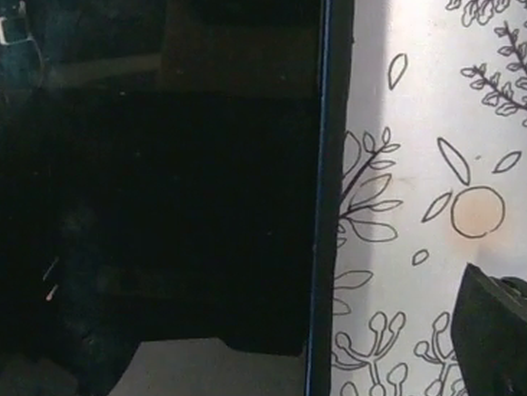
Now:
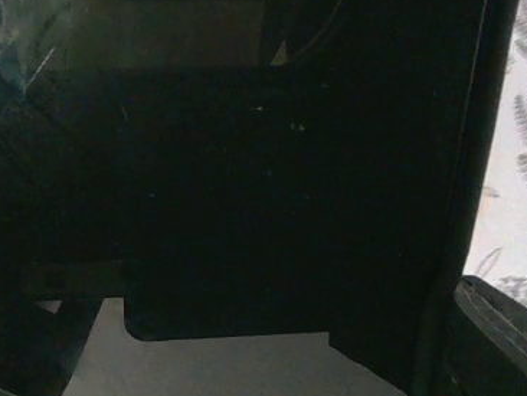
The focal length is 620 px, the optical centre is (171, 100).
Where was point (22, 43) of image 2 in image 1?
moved
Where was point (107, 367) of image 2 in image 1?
out of view
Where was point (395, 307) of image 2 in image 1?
on the gripper
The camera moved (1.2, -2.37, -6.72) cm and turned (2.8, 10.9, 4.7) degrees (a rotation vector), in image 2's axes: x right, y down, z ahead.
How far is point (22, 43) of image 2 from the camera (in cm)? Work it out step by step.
In image 1: it moved, so can't triangulate
Estimated depth ≈ 7.9 cm
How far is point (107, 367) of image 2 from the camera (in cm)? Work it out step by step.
In image 1: out of view, so can't triangulate
Estimated depth ≈ 9.3 cm
